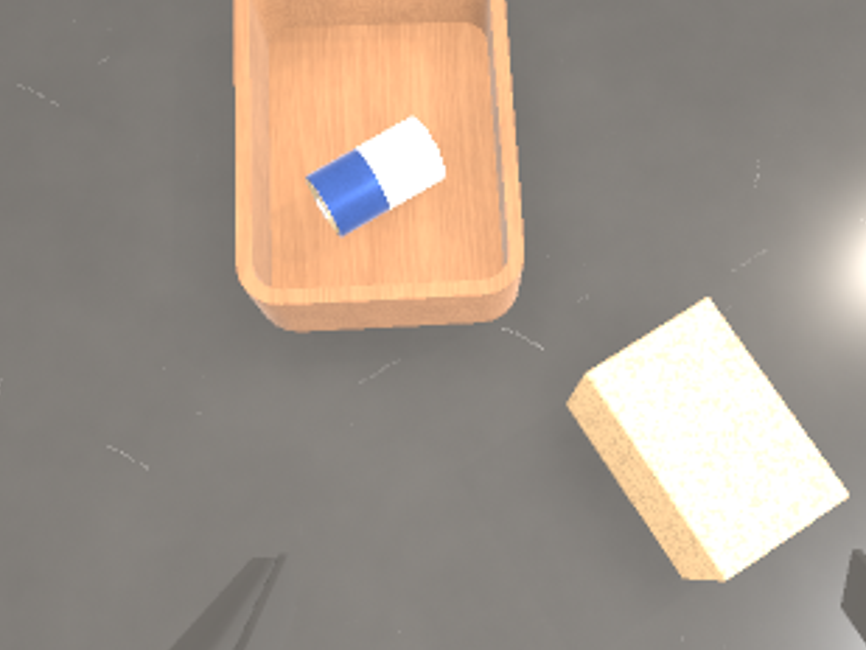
sideways and vertical correction to aim the gripper at the tray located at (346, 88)?
A) right by 89mm, up by 65mm
B) left by 89mm, up by 65mm
C) right by 89mm, down by 65mm
D) left by 89mm, down by 65mm
-> B
How far vertically does the battery sit from the gripper's forward line, in the gripper's own frame?
A) down by 27mm
B) up by 27mm
-> B
Is 100mm more than the distance from the fingertips to the box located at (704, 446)?
A) No
B) Yes
-> A
